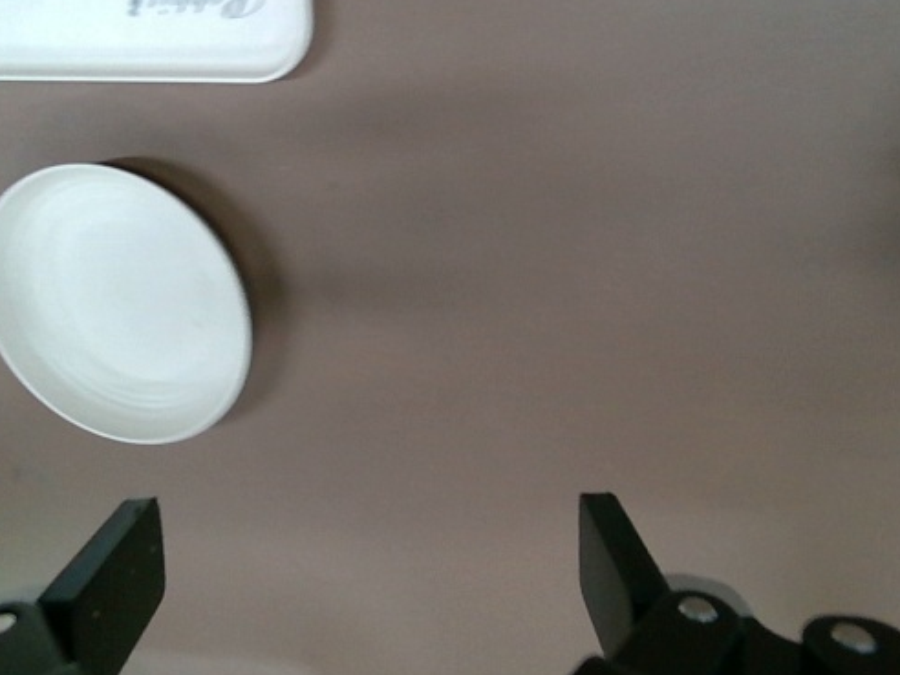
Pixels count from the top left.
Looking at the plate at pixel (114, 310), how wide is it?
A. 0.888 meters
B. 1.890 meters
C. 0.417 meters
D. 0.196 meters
D
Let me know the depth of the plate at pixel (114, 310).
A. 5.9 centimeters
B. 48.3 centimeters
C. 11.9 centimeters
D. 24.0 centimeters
B
